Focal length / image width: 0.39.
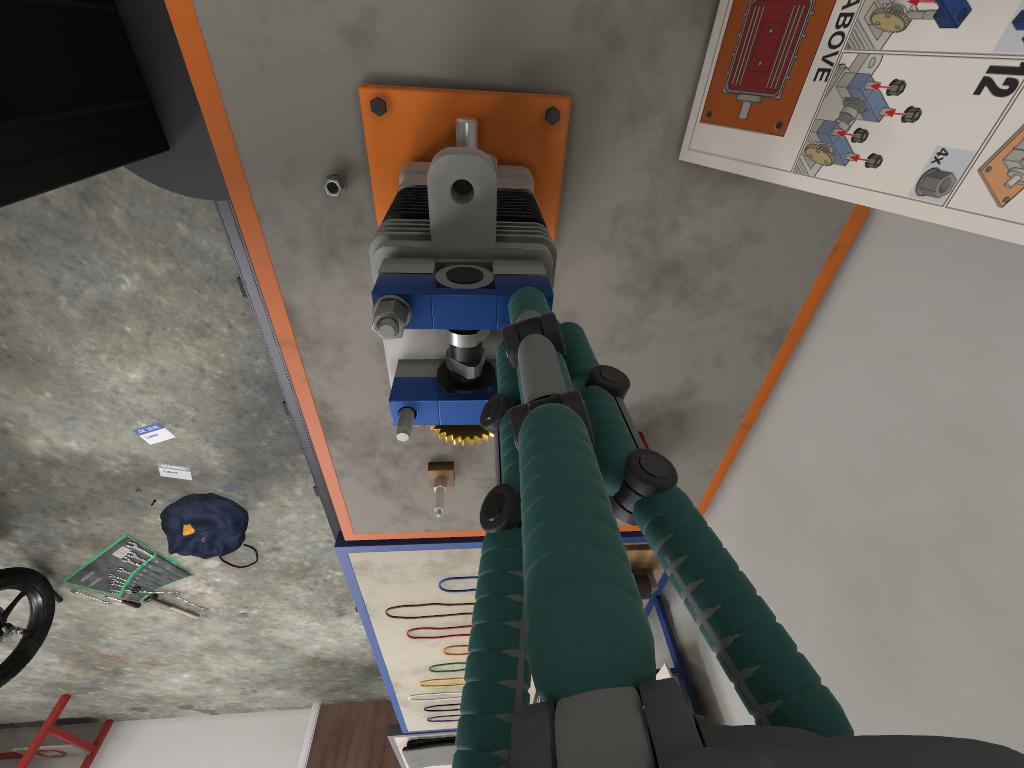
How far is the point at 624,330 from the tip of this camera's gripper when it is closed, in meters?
0.319

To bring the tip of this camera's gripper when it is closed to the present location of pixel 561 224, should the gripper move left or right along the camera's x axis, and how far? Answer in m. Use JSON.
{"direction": "right", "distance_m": 0.035}

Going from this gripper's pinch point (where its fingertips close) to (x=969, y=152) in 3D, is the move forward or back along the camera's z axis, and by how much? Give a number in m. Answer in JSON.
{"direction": "forward", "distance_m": 0.052}

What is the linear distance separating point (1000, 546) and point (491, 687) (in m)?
0.422

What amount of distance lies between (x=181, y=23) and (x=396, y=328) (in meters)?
0.306

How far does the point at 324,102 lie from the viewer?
32.5 centimetres

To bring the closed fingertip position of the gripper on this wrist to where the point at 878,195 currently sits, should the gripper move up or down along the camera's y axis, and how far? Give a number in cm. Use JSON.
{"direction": "up", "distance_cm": 10.0}

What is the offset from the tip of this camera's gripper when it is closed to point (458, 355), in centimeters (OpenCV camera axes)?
(-3.9, 0.1, 4.9)

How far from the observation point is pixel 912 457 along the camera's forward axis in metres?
0.373

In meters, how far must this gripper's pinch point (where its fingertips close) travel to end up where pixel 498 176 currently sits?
0.209

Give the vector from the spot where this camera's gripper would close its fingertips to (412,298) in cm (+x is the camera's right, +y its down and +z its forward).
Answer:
(-5.5, -2.2, 1.3)

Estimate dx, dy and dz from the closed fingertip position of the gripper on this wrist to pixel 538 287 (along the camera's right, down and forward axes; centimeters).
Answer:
(0.1, -2.9, 2.3)

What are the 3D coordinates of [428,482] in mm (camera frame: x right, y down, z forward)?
(-118, 139, 605)

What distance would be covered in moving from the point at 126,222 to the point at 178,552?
5.012 feet

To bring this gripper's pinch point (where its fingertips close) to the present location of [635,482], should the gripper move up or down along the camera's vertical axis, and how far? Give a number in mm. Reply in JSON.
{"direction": "down", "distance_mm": 42}

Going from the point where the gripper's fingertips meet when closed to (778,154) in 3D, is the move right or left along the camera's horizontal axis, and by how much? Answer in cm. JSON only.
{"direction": "right", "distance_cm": 17.6}

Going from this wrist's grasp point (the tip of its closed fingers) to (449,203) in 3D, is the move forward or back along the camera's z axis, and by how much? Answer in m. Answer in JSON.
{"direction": "forward", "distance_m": 0.027}

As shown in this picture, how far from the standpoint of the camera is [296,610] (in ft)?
7.973

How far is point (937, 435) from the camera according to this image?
35.3 centimetres

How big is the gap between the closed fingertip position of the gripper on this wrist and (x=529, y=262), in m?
0.063
